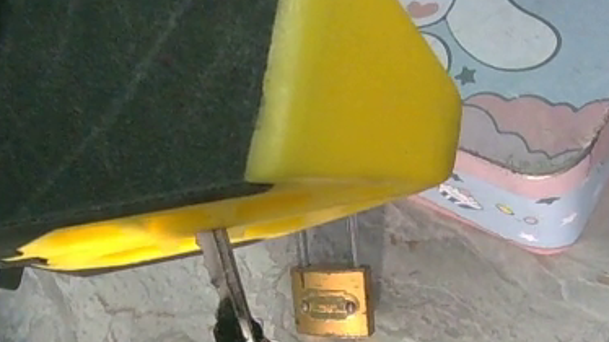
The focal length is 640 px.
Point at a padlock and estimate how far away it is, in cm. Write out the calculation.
Position in the image: (332, 293)
Edge pixels: (292, 282), (370, 275)
Span in the image = √((370 - 292)² + (282 - 275)²) = 78 px
True span ≈ 3.0 cm
Depth = focal length · true span / span in the image = 640 · 3.0 / 78 = 24.6 cm
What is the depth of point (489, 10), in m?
0.18
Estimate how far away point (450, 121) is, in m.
0.09
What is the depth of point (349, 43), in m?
0.07
